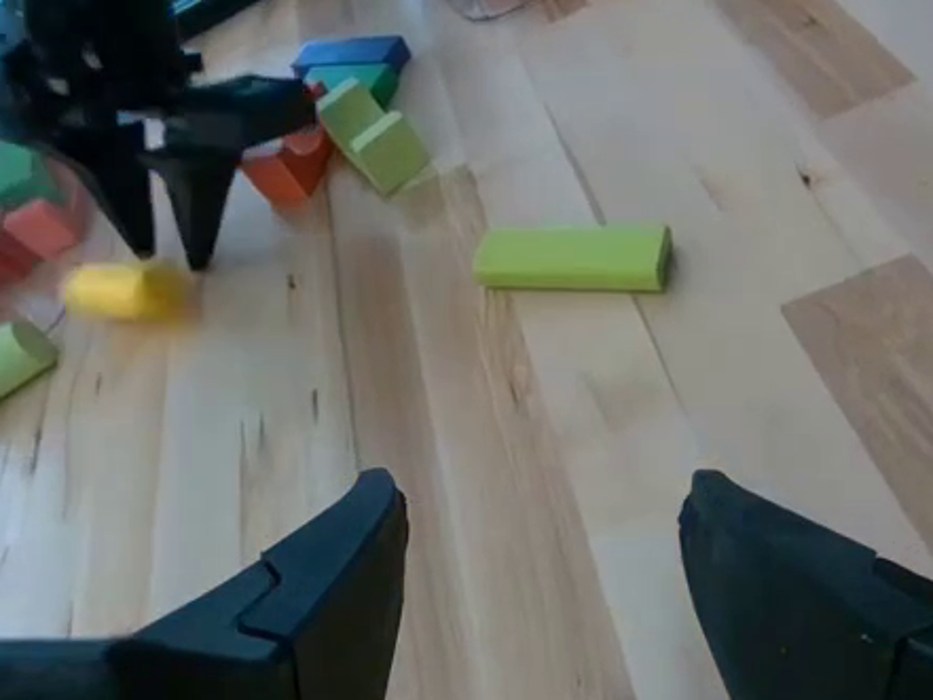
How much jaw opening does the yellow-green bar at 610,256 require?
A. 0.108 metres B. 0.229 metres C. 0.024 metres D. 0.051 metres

C

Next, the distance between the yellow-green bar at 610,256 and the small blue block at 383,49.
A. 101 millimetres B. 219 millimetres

B

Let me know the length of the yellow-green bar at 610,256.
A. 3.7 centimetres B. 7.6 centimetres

B

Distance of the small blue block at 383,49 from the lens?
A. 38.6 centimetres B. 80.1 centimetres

A

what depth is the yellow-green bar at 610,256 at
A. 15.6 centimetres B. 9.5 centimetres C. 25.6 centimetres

C

